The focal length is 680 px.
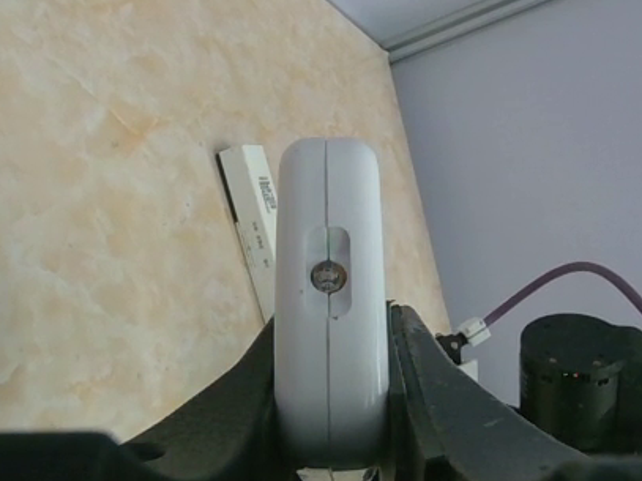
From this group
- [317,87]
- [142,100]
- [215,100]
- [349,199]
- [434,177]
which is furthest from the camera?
[434,177]

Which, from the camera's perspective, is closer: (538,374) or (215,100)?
(538,374)

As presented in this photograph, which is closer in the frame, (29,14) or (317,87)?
(29,14)

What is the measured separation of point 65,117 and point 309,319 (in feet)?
1.027

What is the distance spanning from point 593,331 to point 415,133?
0.641 meters

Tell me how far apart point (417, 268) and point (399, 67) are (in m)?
0.343

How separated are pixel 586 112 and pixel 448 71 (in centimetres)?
20.1

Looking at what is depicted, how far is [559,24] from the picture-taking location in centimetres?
89.1

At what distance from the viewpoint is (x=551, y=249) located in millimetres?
867

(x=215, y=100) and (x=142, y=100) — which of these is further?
(x=215, y=100)

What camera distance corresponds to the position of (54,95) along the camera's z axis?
0.371m

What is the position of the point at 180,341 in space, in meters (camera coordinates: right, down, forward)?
(-0.083, 0.060, 0.408)

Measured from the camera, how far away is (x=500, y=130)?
3.002 feet

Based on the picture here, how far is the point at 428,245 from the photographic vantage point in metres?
0.873

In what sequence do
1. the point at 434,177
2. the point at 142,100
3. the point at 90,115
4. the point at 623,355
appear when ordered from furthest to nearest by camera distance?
the point at 434,177, the point at 142,100, the point at 90,115, the point at 623,355

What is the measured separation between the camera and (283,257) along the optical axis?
0.107m

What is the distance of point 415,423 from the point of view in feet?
0.290

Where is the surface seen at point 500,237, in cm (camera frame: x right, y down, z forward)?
(24.0, -0.5, 90.0)

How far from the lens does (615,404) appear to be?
1.167ft

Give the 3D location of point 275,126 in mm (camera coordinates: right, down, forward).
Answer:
(-39, -98, 587)

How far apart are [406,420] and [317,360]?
16mm

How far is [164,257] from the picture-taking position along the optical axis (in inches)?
16.33

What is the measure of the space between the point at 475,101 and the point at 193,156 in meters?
0.572
